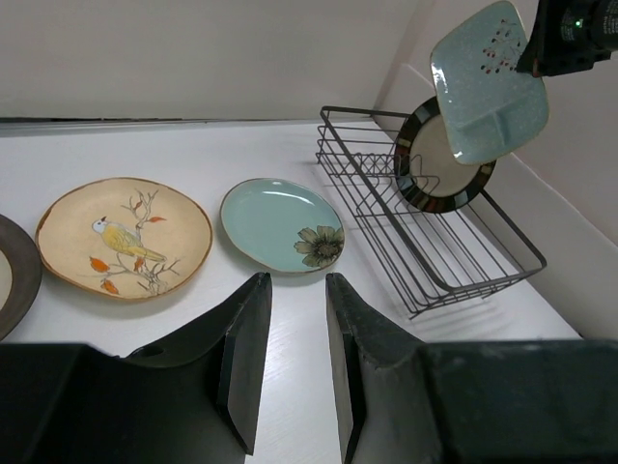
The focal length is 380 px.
(1) If the image were rotated by four quarter turns, would the cream floral plate at (121, 237) sit on the left or right?
Solution: left
(2) After a vertical flip of this frame, where would the cream floral plate at (121, 237) appear: right or left?
Solution: left
